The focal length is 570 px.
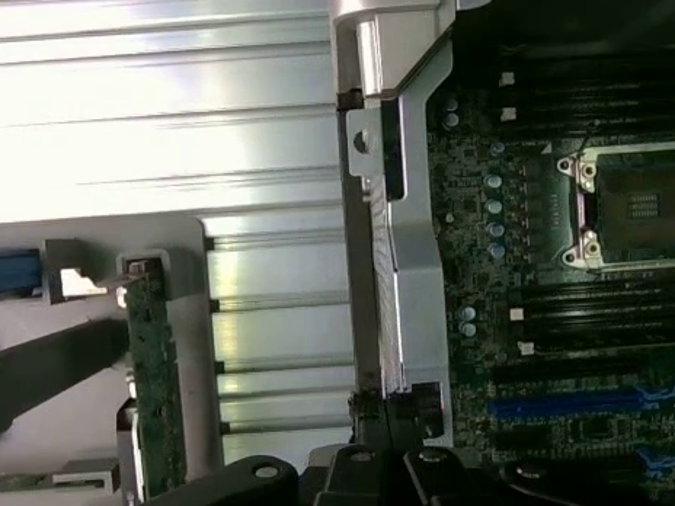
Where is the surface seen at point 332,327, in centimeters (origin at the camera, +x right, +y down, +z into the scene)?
(-0.3, 4.8, 36.5)

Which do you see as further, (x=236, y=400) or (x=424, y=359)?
(x=236, y=400)

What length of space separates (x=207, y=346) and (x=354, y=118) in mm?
209

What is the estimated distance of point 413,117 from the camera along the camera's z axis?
20.9 centimetres

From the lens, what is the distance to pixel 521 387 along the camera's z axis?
0.345m

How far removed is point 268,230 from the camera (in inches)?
14.32

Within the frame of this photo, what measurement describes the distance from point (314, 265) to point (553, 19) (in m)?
0.193

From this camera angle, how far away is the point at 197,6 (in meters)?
0.357

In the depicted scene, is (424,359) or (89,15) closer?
(424,359)

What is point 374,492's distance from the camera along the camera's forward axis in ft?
0.308

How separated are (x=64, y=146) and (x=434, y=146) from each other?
23.3cm

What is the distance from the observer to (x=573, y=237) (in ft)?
1.119

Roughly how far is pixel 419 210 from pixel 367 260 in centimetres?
13.8

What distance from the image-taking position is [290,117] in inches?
14.14

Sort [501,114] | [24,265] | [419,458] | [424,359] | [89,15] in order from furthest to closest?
[89,15]
[501,114]
[24,265]
[424,359]
[419,458]

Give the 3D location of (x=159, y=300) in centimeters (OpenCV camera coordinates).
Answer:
(-9.9, 2.6, 32.0)

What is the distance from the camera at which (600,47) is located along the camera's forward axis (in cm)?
32.9
